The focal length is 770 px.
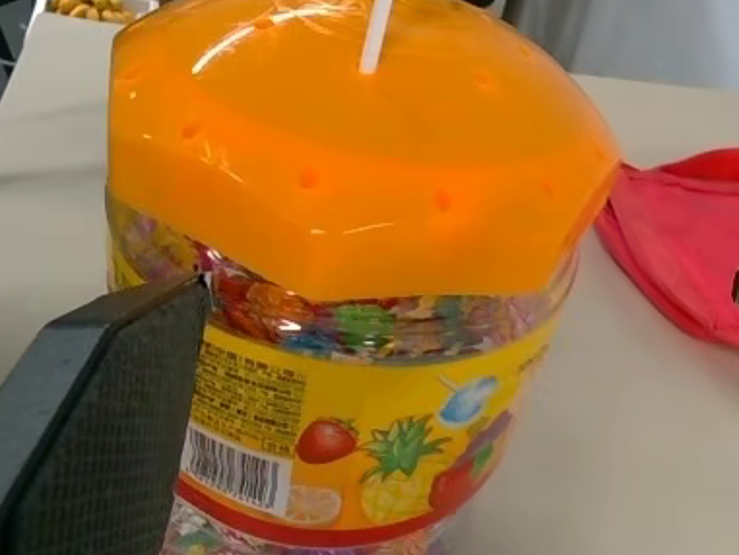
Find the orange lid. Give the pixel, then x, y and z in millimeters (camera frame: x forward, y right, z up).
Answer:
(340, 132), at (161, -6, 31)

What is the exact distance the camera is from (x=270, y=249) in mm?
159

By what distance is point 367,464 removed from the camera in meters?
0.20

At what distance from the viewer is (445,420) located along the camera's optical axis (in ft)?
0.65

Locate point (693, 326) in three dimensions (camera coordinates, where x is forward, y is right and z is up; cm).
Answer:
(43.0, 18.9, -2.9)

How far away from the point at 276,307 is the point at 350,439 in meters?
0.04

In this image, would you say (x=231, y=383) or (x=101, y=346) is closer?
(x=101, y=346)

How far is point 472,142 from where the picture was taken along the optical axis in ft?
0.55

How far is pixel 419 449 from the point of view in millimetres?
202

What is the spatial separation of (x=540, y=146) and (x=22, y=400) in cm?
13.7

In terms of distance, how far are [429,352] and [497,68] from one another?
73 mm

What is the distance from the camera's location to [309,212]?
155mm

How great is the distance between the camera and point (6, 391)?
6.9 cm

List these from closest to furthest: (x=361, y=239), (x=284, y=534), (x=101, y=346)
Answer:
(x=101, y=346), (x=361, y=239), (x=284, y=534)

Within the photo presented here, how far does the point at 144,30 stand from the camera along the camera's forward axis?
191 millimetres

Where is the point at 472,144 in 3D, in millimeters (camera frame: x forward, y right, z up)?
(167, 23, 30)

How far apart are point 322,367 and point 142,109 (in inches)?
2.73

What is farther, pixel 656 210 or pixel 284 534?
pixel 656 210
